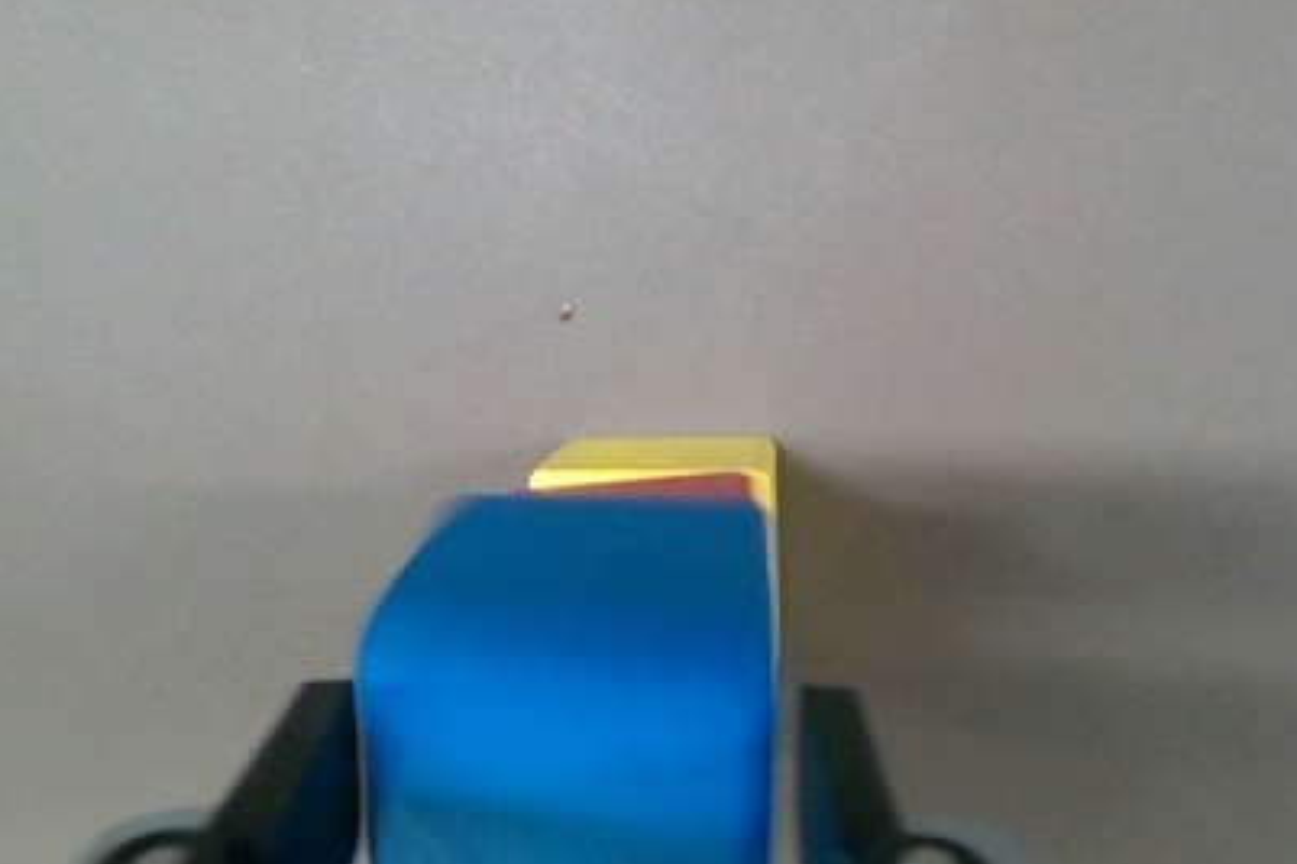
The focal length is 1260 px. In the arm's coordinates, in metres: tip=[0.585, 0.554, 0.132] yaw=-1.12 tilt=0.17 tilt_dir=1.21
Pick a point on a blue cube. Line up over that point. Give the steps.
Blue cube: at (574, 749)
Where the gripper would land: (588, 755)
Error right in the picture ≈ 0.002 m
Error up in the picture ≈ 0.008 m
Picture right, in the arm's axes = (cos(yaw), sin(yaw)) = (cos(-1.12), sin(-1.12)) = (0.436, -0.900)
Picture up, in the arm's axes = (-sin(yaw), cos(yaw)) = (0.900, 0.436)
Move = error right × picture right + error up × picture up = 0.002 × (0.436, -0.900) + 0.008 × (0.900, 0.436) = (0.008, 0.002) m
Goal = tip + move = (0.585, 0.554) + (0.008, 0.002) = (0.593, 0.556) m
Distance to move = √(0.008² + 0.002²) = 0.008 m
Lined up already (within 0.02 m)? 0.008 < 0.02, so yes
